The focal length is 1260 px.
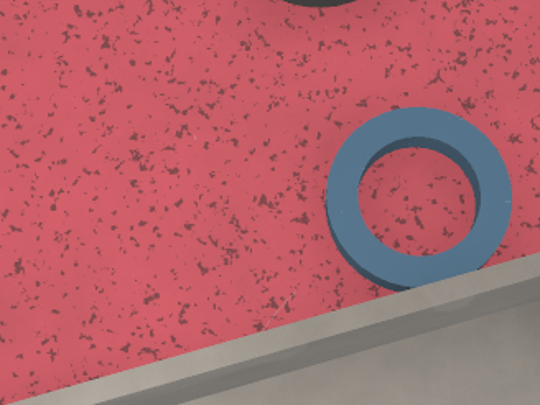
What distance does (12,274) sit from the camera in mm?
791

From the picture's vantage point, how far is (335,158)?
78.0cm

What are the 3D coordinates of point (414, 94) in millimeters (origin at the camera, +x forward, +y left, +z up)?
(814, -93, 70)

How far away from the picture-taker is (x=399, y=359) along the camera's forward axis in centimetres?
77.0

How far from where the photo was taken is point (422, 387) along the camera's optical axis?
0.766m

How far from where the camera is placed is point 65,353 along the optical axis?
77.8 cm

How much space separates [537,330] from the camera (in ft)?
2.535

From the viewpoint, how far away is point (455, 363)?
0.769 metres

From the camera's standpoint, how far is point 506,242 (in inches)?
31.09

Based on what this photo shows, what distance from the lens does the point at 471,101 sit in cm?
81.2
